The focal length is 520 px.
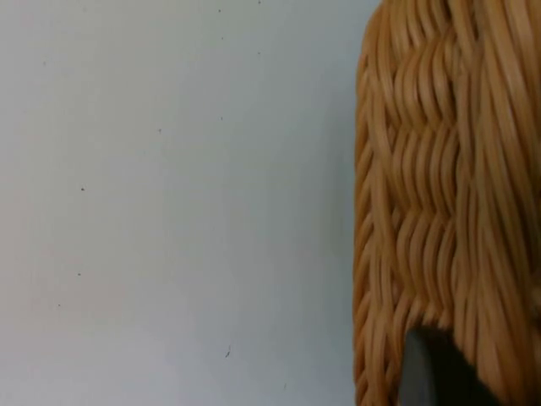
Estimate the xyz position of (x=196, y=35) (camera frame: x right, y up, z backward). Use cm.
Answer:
(-3.5, 8.0, -23.4)

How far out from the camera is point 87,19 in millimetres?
205

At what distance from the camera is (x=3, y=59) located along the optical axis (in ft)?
0.62

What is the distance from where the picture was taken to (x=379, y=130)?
0.14 meters

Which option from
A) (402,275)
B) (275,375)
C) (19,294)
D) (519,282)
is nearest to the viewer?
(519,282)

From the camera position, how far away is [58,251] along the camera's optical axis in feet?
0.66

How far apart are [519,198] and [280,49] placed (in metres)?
0.19

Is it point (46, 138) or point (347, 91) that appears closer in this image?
point (46, 138)

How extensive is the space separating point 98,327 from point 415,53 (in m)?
0.16

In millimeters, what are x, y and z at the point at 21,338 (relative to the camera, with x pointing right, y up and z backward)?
(-94, -47, -194)

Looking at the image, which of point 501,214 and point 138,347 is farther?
point 138,347

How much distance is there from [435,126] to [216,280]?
0.15 meters

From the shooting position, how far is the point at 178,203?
23.3 centimetres

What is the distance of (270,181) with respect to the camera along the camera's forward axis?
263 millimetres

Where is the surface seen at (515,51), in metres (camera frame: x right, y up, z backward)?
(0.046, 0.030, -0.099)

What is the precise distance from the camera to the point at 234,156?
0.819 feet

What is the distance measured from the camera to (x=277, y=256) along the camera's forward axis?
0.888 feet

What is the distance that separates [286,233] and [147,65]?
0.356ft

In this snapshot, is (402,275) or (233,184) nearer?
(402,275)

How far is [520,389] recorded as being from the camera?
9.8cm

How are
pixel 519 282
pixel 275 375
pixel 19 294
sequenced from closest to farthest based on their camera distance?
pixel 519 282, pixel 19 294, pixel 275 375

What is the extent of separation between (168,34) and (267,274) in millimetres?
124

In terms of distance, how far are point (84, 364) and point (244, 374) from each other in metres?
0.08
